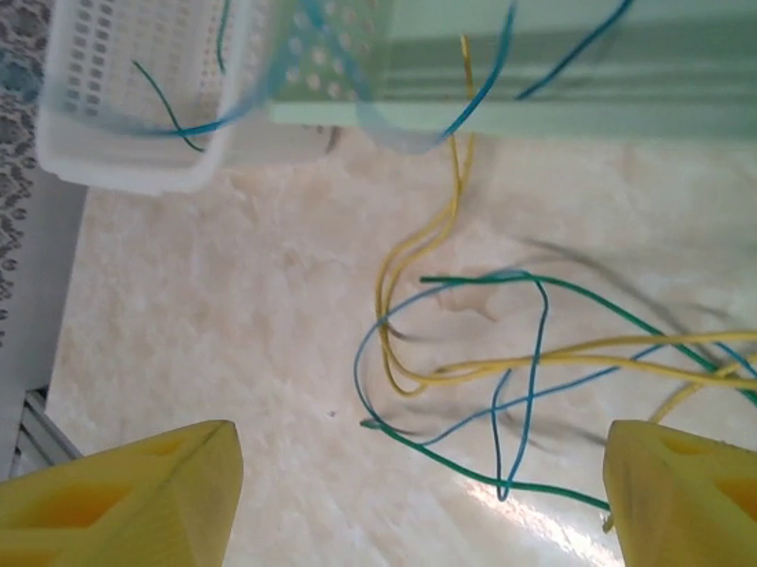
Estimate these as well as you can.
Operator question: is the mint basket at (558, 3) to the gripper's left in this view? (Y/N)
N
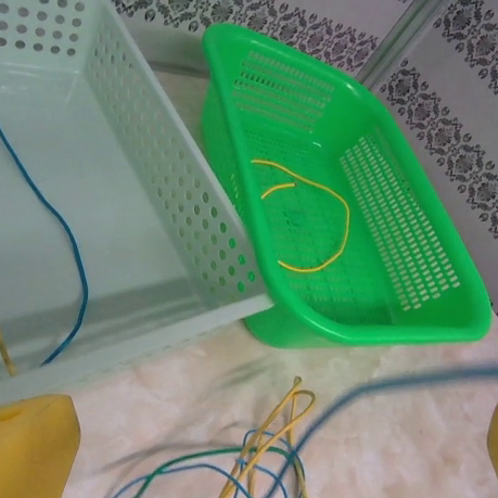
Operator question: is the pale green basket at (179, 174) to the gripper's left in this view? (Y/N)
Y
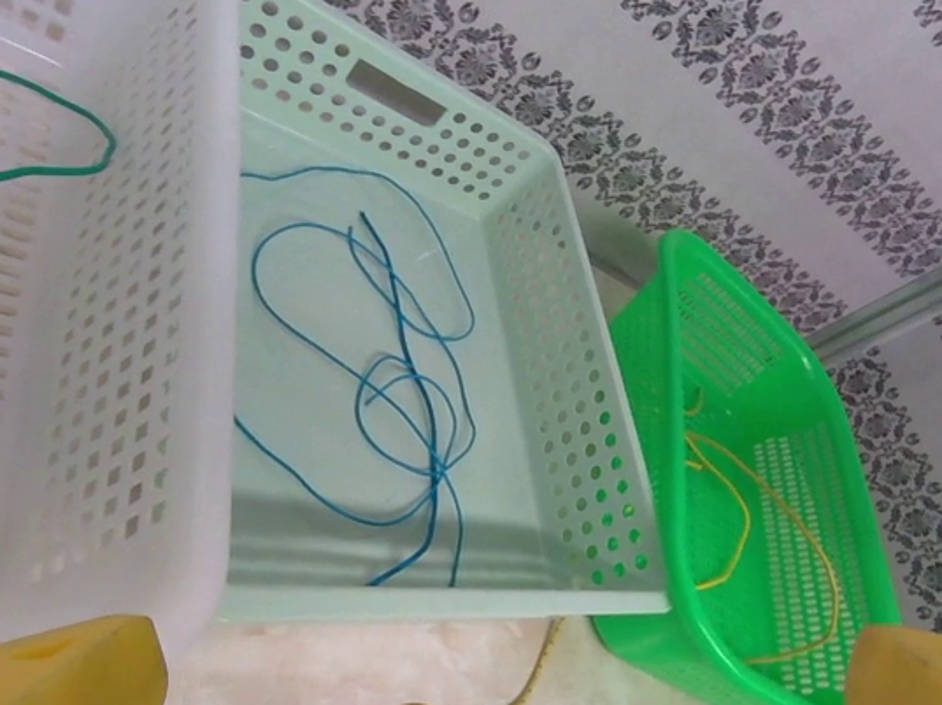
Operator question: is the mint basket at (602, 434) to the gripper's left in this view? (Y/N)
N
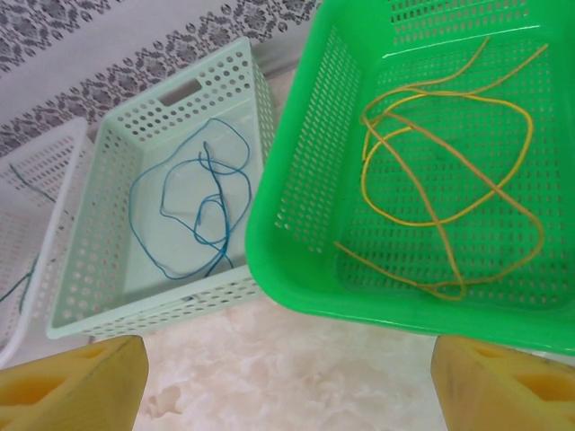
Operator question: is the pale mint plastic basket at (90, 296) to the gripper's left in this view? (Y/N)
Y
